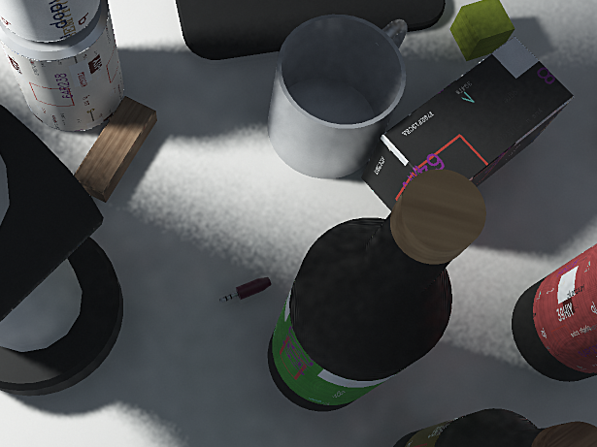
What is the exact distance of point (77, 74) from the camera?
0.514 meters

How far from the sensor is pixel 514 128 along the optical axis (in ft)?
1.789

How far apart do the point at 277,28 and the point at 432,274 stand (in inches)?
14.87

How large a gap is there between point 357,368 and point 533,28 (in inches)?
16.29

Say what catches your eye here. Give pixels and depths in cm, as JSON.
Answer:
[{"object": "box", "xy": [470, 123], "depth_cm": 54.3}, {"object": "block", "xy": [116, 148], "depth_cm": 57.0}, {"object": "mug", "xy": [337, 90], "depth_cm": 62.2}, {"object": "cube", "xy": [481, 28], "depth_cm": 62.3}]

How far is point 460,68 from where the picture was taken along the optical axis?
25.47 inches

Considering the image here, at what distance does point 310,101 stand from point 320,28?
0.074 metres

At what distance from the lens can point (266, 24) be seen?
628 mm

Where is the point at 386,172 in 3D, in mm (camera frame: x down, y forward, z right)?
(-37, 562, 63)

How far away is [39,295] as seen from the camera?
41.5 centimetres

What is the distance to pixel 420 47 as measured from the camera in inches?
25.55

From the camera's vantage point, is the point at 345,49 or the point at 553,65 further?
the point at 553,65

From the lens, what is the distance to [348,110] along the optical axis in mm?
618

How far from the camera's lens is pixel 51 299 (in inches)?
17.30

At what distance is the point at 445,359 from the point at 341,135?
0.178m

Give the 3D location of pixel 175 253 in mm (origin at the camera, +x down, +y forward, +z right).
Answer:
(22, 568, -89)
